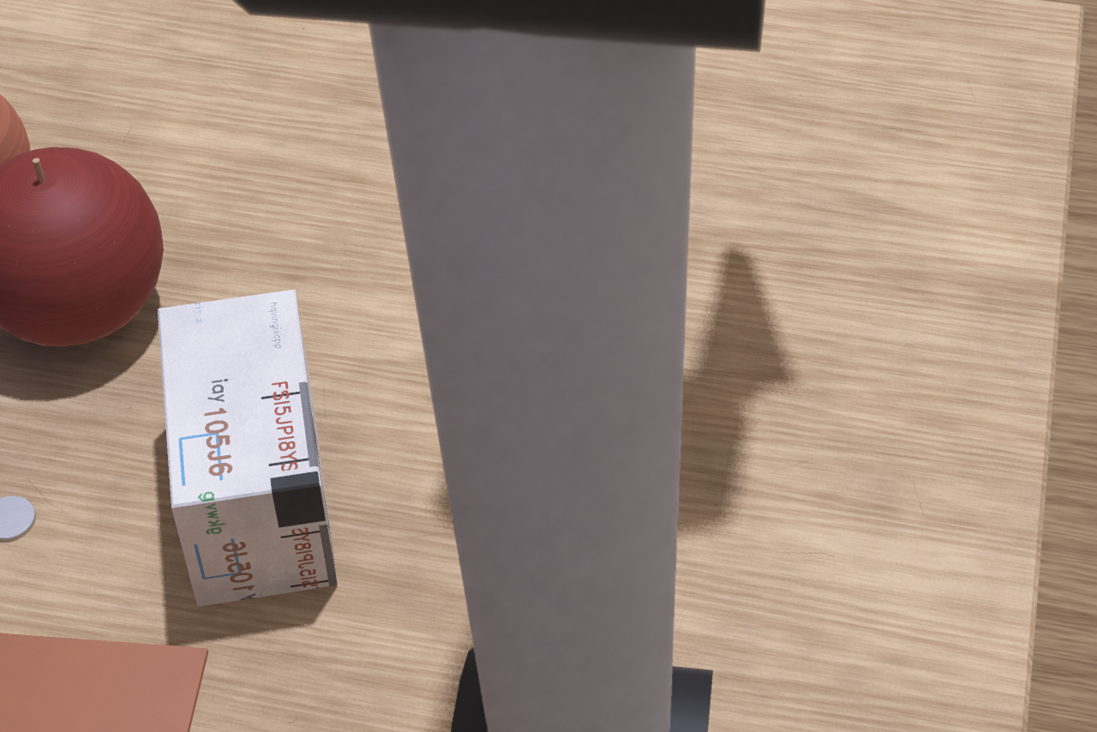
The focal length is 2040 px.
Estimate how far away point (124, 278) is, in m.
0.776
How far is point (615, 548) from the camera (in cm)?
40.4
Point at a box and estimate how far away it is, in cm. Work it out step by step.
Location: (244, 448)
Opposite edges: (221, 300), (261, 595)
Size in pixels = √((261 - 221)² + (595 - 300)²) = 298 px
Physical size ≈ 10.8 cm
Depth = focal length × physical size / size in pixels = 2040 × 10.8 / 298 = 73.9 cm
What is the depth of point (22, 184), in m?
0.769
